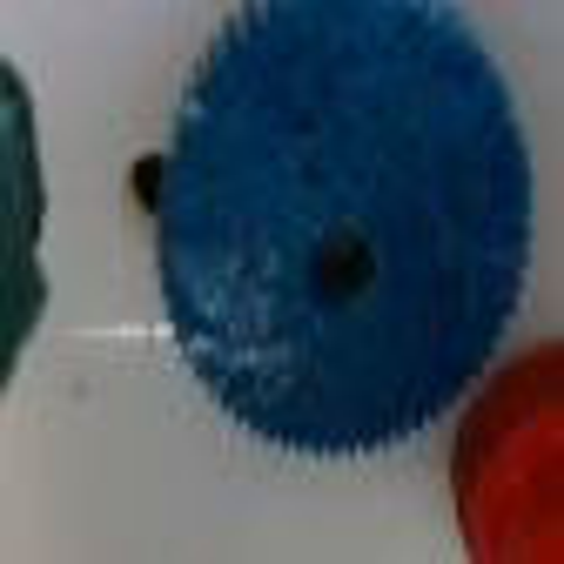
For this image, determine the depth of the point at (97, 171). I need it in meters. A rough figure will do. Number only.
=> 0.30
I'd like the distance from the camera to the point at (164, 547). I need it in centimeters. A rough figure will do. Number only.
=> 39
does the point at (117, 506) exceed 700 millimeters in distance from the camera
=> No
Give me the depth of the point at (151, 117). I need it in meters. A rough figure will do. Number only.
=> 0.29
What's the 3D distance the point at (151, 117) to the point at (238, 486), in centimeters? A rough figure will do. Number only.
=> 27
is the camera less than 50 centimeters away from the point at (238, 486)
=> Yes
